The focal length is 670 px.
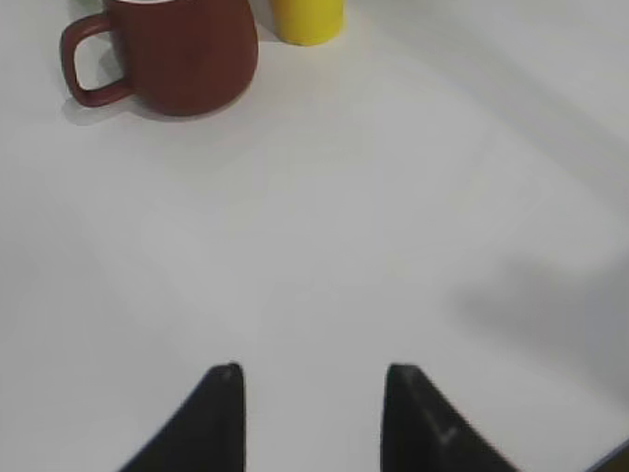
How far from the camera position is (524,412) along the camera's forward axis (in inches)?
10.86

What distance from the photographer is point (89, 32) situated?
376mm

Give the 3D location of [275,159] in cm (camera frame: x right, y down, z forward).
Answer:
(-2.2, -4.3, 37.8)

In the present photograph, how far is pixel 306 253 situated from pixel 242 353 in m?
0.061

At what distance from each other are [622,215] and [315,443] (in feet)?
0.606

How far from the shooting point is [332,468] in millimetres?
268

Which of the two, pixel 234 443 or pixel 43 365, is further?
pixel 43 365

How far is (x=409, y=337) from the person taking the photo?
0.300m

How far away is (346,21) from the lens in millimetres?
451

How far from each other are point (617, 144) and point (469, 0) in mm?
151

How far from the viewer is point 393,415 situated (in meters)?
0.103

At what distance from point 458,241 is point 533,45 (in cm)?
16.0

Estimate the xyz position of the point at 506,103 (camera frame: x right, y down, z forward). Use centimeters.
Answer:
(10.9, -7.5, 38.7)

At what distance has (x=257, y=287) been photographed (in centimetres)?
32.4

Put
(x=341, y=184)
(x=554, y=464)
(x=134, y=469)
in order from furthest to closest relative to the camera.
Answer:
(x=341, y=184), (x=554, y=464), (x=134, y=469)

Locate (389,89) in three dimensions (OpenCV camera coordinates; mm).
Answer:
(45, -88, 405)

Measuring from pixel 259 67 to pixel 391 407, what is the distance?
357 millimetres

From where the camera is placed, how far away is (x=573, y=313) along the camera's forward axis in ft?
0.989

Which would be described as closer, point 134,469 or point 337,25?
point 134,469

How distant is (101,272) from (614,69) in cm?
30.9

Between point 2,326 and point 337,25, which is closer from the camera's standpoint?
point 2,326

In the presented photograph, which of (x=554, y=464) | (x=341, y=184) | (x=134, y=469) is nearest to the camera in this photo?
(x=134, y=469)

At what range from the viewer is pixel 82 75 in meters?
0.454
